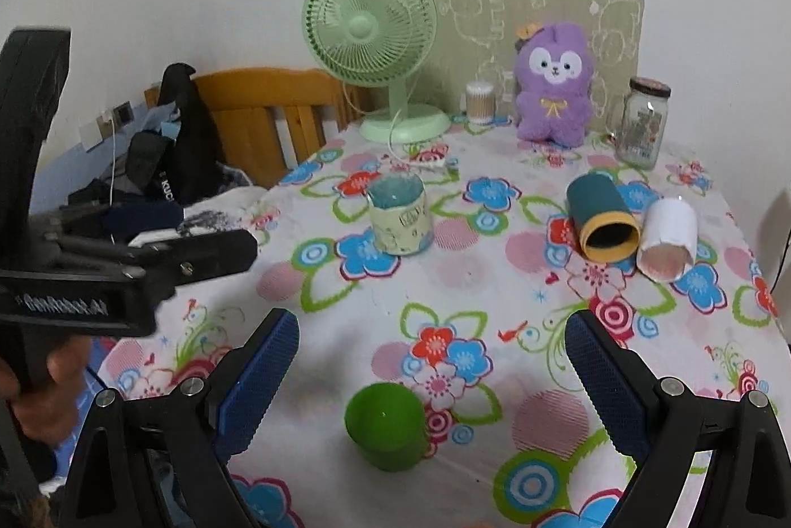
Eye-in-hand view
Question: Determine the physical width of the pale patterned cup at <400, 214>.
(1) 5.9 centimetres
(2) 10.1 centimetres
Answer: (1) 5.9 centimetres

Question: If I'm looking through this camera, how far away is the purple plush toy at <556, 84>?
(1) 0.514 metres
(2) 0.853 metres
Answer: (1) 0.514 metres

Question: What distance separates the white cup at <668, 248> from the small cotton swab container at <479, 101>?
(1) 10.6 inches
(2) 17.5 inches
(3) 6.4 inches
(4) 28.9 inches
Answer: (2) 17.5 inches

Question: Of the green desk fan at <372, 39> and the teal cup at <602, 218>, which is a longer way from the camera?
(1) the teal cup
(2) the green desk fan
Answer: (2) the green desk fan

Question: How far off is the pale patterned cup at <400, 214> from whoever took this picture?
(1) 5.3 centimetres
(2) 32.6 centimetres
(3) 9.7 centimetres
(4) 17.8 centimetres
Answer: (2) 32.6 centimetres

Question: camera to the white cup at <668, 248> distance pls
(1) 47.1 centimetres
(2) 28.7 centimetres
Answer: (2) 28.7 centimetres

